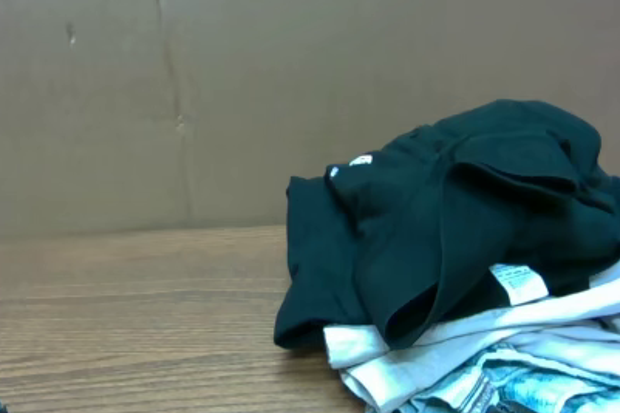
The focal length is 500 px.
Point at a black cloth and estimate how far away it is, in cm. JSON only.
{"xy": [484, 192], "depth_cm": 29.7}
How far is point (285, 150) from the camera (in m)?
0.602
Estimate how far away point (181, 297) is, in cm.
49.8
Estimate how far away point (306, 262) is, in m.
0.385
